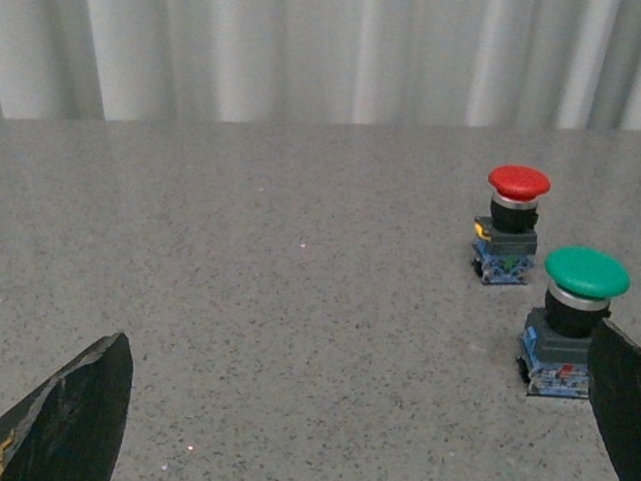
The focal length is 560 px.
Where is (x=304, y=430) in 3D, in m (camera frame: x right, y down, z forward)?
(-0.008, 0.093, 0.273)

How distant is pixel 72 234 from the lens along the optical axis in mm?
428

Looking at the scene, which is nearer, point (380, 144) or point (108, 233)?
point (108, 233)

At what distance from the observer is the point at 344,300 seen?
36.6 cm

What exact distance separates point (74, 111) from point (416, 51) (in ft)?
1.419

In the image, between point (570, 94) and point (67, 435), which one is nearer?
point (67, 435)

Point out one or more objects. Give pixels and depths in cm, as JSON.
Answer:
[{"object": "grey speckled table", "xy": [243, 305], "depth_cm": 35.7}]

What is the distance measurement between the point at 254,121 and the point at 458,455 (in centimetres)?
50.0

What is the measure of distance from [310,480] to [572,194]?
1.267 ft

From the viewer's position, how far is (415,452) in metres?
0.265

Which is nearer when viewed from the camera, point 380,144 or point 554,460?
point 554,460

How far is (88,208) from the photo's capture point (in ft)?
1.533

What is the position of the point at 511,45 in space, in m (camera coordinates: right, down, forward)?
(0.216, -0.222, 0.631)

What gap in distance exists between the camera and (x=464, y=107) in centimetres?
66.9

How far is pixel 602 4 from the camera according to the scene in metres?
0.603

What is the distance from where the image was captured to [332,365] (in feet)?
1.027

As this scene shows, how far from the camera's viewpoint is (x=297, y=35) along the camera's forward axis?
2.077 feet

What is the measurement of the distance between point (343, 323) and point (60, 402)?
27.5cm
